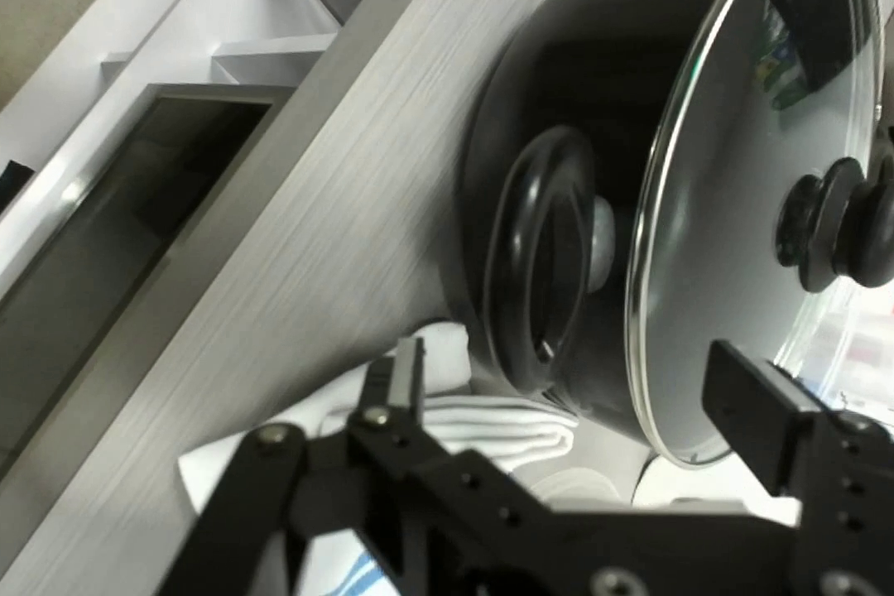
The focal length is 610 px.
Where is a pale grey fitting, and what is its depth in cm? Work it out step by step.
Location: (601, 245)
Endpoints: (599, 288), (606, 201)
Size in the image = √((606 − 599)² + (288 − 201)²) = 87 px
Physical size ≈ 3.3 cm
Distance from the camera = focal length × physical size ÷ size in the image = 610 × 3.3 ÷ 87 = 23.1 cm
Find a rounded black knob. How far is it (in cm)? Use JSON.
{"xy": [852, 224], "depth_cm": 24.9}
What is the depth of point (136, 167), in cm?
45.7
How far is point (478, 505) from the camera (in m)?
0.087
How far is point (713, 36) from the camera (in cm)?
20.6
